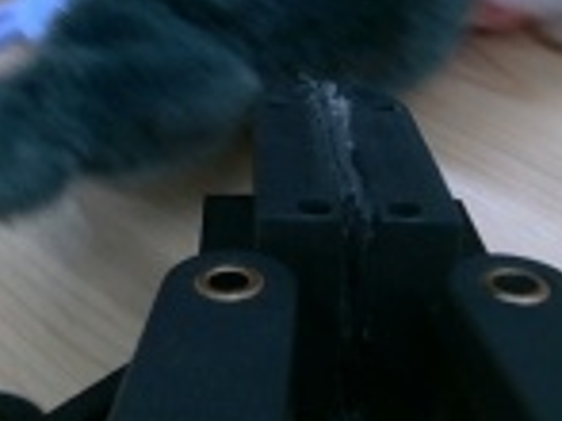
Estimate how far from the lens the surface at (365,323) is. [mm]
I'd estimate 80 millimeters.

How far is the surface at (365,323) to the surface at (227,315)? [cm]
I'd say 1.6 centimeters.

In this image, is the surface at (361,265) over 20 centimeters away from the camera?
no

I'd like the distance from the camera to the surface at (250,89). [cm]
Around 10.6 centimeters.

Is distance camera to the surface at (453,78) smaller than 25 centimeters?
yes

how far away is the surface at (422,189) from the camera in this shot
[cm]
I'd estimate 8.3 centimeters.

